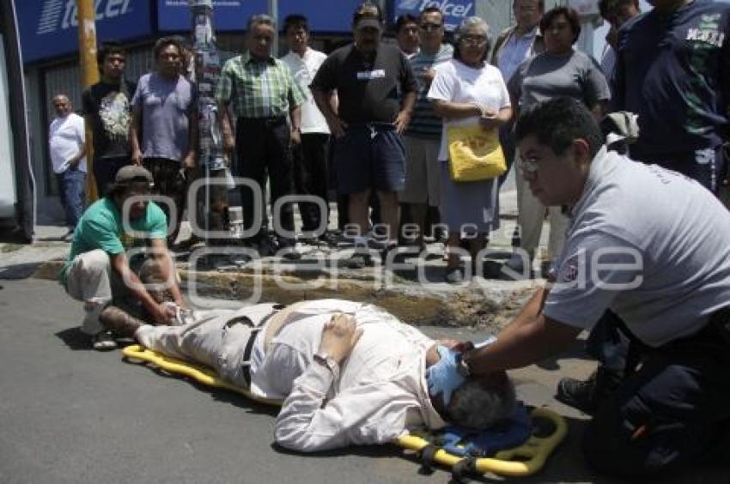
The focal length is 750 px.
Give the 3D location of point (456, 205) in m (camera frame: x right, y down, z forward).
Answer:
(0.62, -0.25, 5.04)

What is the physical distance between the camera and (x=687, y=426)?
2.72 metres

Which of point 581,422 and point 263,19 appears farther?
point 263,19

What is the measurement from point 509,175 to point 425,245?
5.48 metres

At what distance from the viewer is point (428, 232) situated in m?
6.87

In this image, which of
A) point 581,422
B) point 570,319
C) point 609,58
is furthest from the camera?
point 609,58

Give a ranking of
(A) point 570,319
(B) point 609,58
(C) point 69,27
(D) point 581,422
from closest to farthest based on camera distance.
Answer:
(A) point 570,319, (D) point 581,422, (B) point 609,58, (C) point 69,27

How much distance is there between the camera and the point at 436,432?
9.98 ft

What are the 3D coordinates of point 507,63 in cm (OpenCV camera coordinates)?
(110, -138, 577)

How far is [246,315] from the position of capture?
381cm

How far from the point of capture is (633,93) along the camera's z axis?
3.84m

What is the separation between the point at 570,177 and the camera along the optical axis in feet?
8.63

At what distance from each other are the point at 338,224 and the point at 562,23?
3052 mm

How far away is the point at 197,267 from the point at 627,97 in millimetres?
3478

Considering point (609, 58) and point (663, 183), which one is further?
point (609, 58)

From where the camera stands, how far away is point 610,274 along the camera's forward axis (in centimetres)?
249

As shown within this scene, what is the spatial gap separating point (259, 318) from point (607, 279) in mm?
1866

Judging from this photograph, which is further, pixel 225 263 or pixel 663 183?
pixel 225 263

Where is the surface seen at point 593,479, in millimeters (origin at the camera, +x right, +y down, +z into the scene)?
(855, 887, 2791)

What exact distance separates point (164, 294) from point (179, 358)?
770 mm

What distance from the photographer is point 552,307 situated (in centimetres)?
254

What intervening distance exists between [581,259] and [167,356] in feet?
8.16

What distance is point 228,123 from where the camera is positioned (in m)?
6.02
